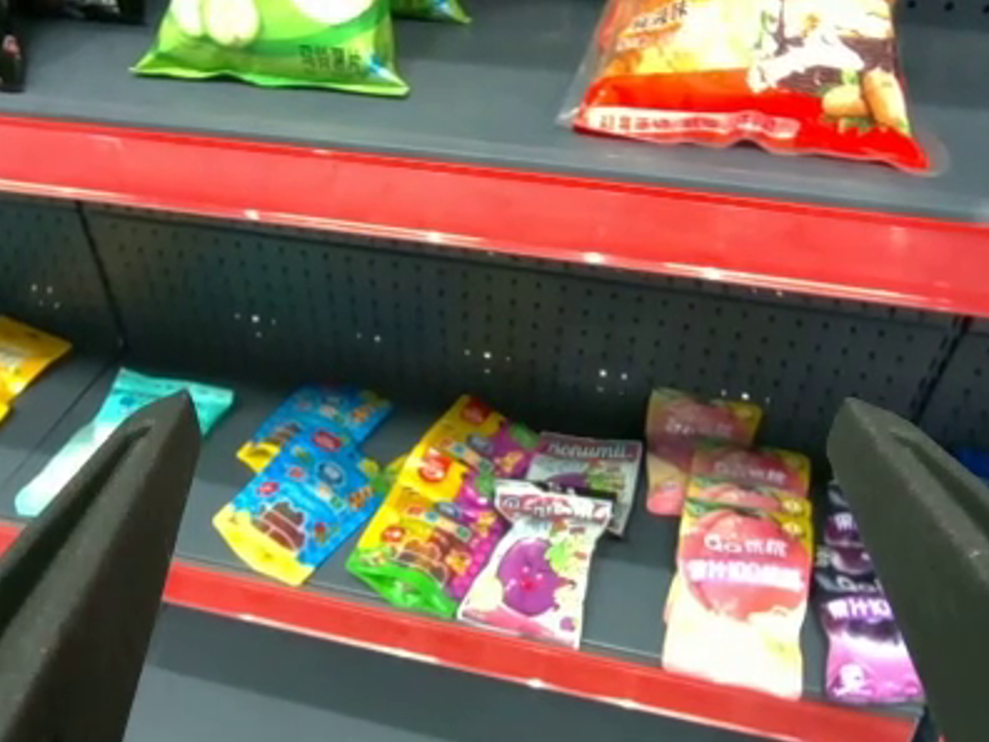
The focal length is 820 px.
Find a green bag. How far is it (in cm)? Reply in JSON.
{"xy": [273, 43], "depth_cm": 45.4}
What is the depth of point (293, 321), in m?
0.863
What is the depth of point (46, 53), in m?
0.514
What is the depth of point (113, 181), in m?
0.440
